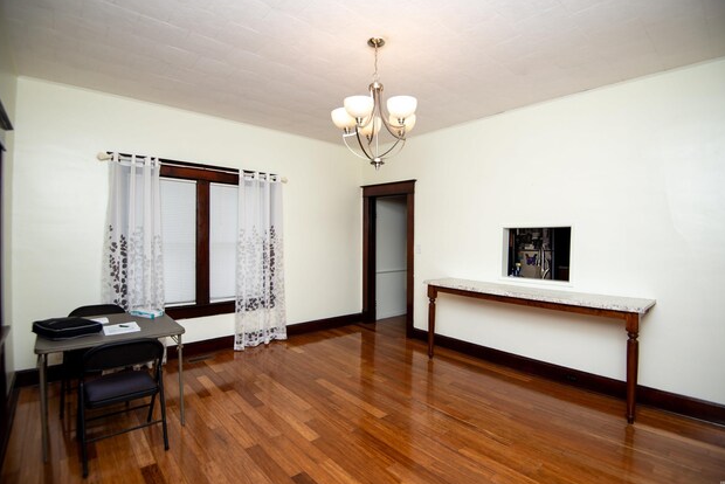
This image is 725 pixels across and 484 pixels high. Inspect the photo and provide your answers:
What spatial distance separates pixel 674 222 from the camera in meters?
2.89

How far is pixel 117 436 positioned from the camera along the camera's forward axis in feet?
8.28

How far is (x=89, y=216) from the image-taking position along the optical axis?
3476 millimetres

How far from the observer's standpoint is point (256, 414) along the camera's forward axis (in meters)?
2.83

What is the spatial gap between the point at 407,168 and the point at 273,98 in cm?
216

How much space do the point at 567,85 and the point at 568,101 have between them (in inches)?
10.8

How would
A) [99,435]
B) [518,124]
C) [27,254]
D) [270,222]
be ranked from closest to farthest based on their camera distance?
1. [99,435]
2. [27,254]
3. [518,124]
4. [270,222]

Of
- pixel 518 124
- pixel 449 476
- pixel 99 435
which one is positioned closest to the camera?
pixel 449 476

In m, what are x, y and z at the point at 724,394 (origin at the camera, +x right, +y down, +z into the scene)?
(2.77, 1.17, 2.68)

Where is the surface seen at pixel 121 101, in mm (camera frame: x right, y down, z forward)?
(-2486, -1452, 3634)

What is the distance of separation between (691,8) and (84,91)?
16.0ft

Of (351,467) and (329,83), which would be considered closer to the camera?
(351,467)

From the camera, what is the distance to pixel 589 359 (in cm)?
333

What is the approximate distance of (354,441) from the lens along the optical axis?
8.16 ft

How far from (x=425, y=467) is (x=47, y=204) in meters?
3.90

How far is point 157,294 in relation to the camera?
379cm

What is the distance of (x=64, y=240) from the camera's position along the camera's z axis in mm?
3359

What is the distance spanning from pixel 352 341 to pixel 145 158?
3265mm

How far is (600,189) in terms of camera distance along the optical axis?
3280 mm

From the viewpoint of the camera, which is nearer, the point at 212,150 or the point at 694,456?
the point at 694,456

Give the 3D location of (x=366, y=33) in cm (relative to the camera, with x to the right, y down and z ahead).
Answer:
(3, -143, 240)

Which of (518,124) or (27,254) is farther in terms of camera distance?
(518,124)

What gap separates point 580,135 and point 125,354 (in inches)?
164
